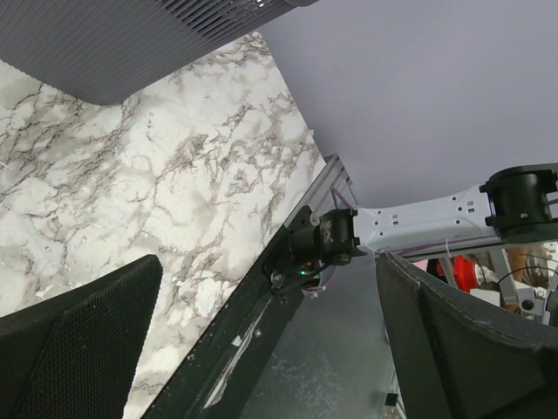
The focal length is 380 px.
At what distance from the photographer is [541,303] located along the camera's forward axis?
802 millimetres

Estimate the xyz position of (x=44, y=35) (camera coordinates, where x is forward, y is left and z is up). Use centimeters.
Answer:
(34.5, 21.2, 15.8)

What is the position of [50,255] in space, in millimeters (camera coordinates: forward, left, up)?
(384, 232, -46)

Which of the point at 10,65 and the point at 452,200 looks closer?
the point at 10,65

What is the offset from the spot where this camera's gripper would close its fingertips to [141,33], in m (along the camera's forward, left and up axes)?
(0.184, 0.116, 0.174)

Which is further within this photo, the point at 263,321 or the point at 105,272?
the point at 263,321

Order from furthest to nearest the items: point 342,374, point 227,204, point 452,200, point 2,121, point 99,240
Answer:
point 342,374, point 227,204, point 452,200, point 99,240, point 2,121

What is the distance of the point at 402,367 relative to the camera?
0.119 m

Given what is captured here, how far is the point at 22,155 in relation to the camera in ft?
1.257

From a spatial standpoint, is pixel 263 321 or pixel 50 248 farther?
pixel 263 321

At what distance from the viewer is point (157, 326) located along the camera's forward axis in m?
0.460

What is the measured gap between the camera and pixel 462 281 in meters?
1.482

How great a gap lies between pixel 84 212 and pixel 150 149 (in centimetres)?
12.8

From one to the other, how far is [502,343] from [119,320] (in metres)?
0.100

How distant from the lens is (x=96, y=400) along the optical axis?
98mm

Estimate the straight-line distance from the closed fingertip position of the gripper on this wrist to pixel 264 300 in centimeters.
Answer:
48.5

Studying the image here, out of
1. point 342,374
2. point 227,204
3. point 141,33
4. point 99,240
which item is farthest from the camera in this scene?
point 342,374

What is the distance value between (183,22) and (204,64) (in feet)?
1.062

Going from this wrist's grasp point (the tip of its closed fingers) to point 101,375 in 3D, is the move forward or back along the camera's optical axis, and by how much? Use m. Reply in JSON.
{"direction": "back", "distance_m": 0.048}

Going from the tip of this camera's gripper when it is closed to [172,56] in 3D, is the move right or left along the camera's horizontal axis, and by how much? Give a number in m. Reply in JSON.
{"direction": "left", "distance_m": 0.099}

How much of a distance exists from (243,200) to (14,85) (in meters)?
0.340

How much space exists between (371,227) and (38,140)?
1.489ft

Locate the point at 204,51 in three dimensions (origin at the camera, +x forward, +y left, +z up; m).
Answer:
(0.366, 0.072, 0.152)

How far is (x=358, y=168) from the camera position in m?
0.916

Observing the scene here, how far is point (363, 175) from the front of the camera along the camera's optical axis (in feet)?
3.027

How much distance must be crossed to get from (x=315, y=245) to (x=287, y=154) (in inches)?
8.21

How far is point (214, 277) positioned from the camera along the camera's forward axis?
0.546m
